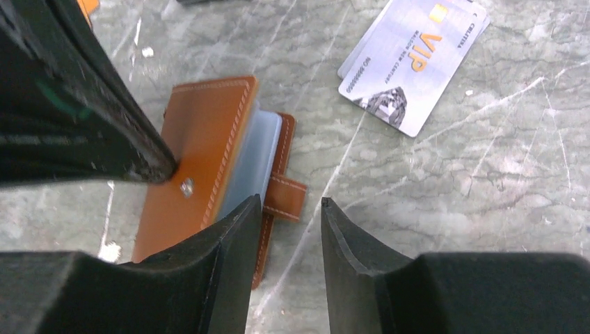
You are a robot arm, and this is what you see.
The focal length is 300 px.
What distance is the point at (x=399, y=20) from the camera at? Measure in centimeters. 18.4
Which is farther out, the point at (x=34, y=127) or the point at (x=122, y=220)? point at (x=122, y=220)
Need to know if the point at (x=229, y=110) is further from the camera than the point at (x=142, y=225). No
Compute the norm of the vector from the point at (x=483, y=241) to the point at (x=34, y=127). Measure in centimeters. 21.7
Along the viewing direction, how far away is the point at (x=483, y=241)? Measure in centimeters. 17.7
